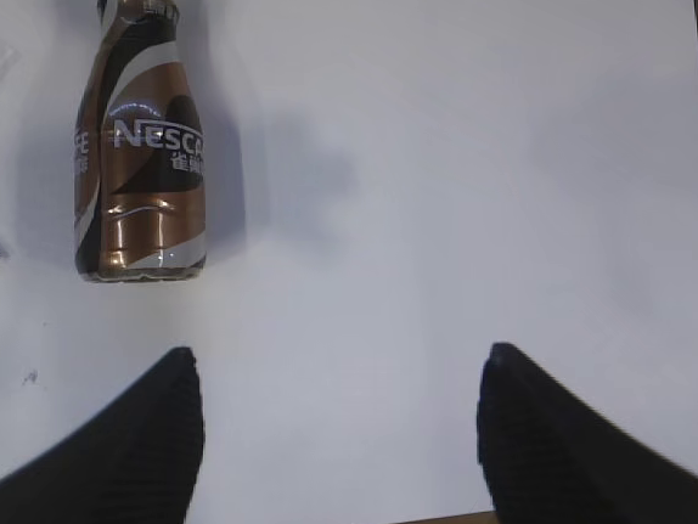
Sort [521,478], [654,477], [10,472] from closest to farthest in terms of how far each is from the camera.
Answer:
[654,477]
[521,478]
[10,472]

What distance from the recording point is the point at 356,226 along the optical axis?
1.078ft

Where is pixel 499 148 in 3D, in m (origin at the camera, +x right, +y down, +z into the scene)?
(0.086, -0.065, 0.340)

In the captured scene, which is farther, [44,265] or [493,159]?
[493,159]

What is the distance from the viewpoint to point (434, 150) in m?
0.335

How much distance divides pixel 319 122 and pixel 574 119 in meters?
0.149

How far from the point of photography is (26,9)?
307mm

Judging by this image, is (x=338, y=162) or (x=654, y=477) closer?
(x=654, y=477)

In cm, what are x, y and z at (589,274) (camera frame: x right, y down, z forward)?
(13.8, 0.7, 34.6)

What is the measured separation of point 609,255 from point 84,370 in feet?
0.968

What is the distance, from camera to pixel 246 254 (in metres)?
0.321

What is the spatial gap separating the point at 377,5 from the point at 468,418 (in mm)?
236

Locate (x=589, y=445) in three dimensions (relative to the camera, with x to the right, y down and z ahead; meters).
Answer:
(0.032, 0.025, 0.082)

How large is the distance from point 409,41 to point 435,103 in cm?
3.8

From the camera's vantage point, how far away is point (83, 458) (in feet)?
0.262

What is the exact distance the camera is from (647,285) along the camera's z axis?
0.351 meters

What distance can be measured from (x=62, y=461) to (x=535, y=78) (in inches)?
12.93

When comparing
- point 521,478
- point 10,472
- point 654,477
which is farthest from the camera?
point 10,472

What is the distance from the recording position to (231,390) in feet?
1.048

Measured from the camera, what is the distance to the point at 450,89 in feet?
1.103

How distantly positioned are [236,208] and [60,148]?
9.5 centimetres

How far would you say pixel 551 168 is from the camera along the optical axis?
34.4 cm

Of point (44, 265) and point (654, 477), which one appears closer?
point (654, 477)
